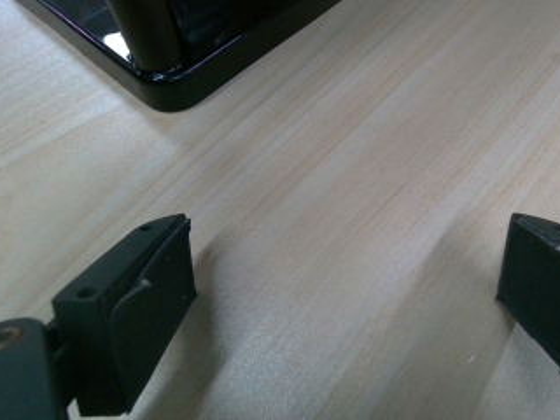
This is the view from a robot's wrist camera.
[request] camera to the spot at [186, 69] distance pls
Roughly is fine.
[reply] Relative to the camera, the spot at [186, 69] sits at a depth of 13 cm.
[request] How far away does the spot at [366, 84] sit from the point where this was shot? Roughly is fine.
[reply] Along the camera's viewing axis, the spot at [366, 84] is 14 cm out.
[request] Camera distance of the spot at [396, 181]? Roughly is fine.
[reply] The distance from the camera to the spot at [396, 181] is 12 cm.
